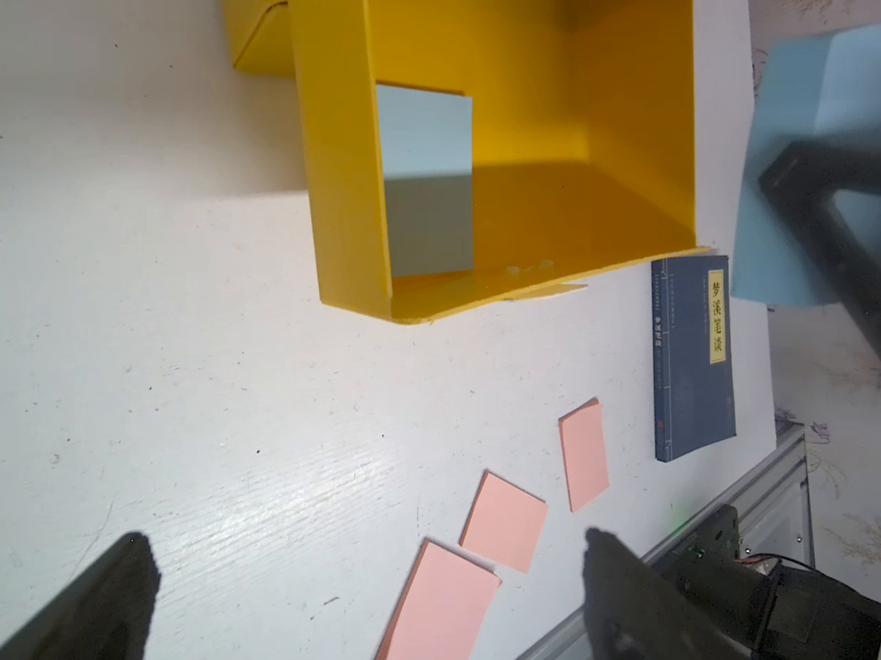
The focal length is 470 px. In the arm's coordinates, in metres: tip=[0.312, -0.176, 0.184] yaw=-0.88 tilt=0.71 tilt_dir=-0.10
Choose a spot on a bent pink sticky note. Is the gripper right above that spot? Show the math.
Bent pink sticky note: pixel (451, 588)
Spot straight below the gripper: (205, 399)
Offset right in the image ≈ 0.163 m
Offset up in the image ≈ -0.141 m
Image right, in the arm's axes = (cos(yaw), sin(yaw)) = (cos(-0.88), sin(-0.88)) = (0.637, -0.771)
Image up, in the arm's axes = (-sin(yaw), cos(yaw)) = (0.771, 0.637)
Move = offset right × image right + offset up × image up = 0.163 × (0.637, -0.771) + (-0.141) × (0.771, 0.637) = (-0.005, -0.215) m
Target = tip + move = (0.312, -0.176) + (-0.005, -0.215) = (0.307, -0.391) m
Distance to move = √((-0.005)² + (-0.215)²) = 0.215 m
Lined up (within 0.02 m)? 0.215 ≥ 0.02, so no
